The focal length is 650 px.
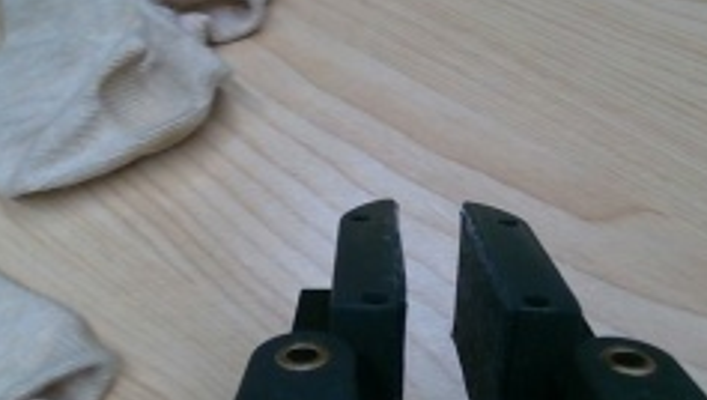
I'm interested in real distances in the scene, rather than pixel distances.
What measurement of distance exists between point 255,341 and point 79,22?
0.126 meters

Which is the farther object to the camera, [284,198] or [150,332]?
[284,198]

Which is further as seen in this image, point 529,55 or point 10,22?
point 10,22

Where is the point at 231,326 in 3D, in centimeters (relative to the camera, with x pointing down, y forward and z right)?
(2.8, 14.2, -2.7)

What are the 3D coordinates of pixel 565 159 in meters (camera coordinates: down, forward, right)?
(-0.010, 0.167, 0.055)

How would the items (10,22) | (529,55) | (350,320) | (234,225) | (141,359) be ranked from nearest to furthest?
(350,320), (141,359), (234,225), (529,55), (10,22)

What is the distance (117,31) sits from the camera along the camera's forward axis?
0.195m

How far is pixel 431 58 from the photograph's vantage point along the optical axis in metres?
0.193

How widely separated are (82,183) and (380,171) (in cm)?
7.7

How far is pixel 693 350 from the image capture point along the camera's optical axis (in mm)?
132

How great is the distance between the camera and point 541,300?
0.071 metres

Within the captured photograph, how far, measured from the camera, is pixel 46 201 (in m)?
0.167

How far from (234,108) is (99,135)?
36 mm

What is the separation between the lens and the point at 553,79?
185 mm

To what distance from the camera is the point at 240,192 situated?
0.165 metres

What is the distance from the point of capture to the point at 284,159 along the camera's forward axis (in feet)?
0.563

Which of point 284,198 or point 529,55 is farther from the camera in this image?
point 529,55

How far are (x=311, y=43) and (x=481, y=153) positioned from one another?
0.066 metres

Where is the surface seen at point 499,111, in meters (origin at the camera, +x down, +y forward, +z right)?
(-0.024, 0.178, 0.040)

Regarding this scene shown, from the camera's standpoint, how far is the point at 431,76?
0.189m

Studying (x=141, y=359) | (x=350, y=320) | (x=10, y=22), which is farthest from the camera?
(x=10, y=22)

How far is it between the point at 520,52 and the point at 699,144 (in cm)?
5.6

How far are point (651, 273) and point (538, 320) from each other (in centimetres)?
9.0
